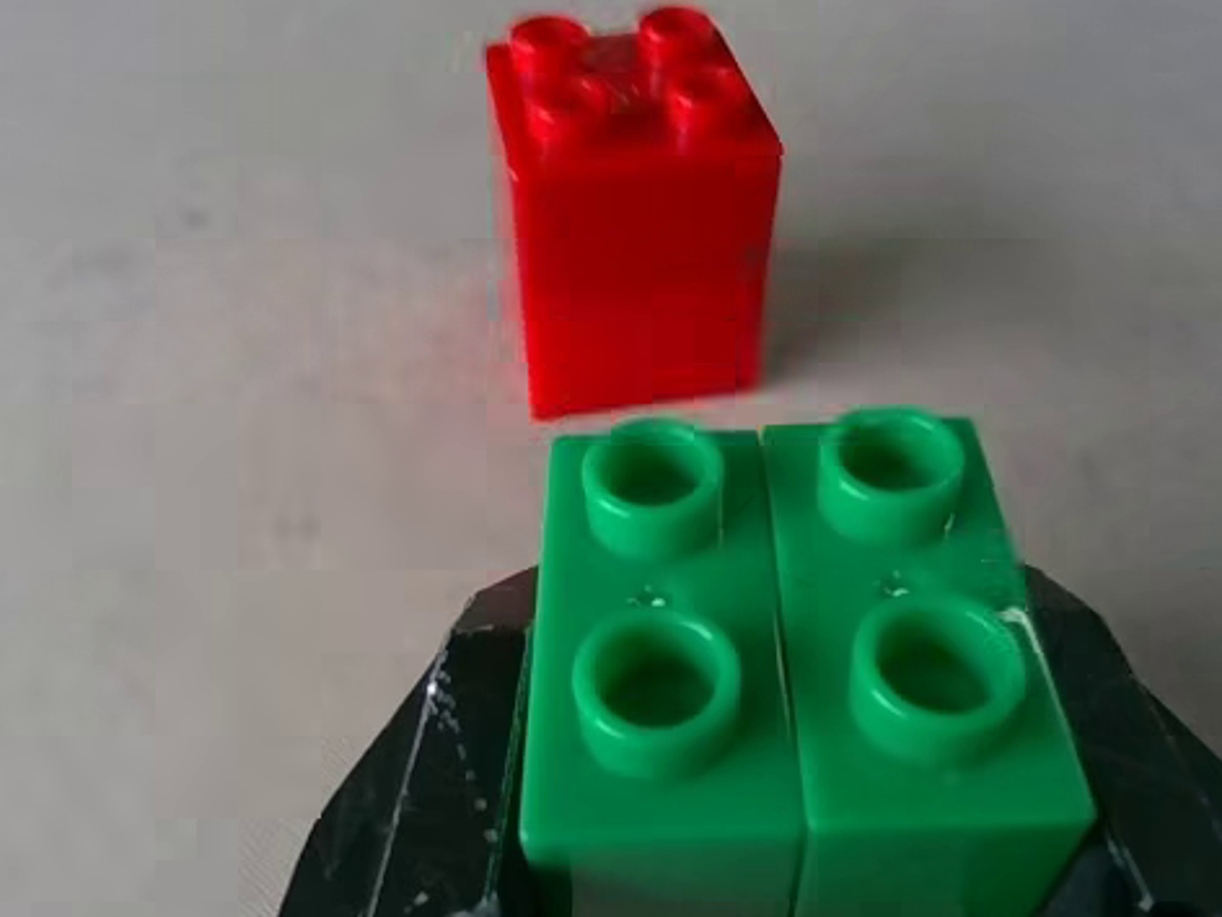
What would you say the width of the red cube is, in cm?
~3.2 centimeters
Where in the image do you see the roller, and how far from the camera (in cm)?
not in this picture
Where in the image do you see a green cube, and how far from the camera (in cm)?
<793, 711>, 6.5 centimeters
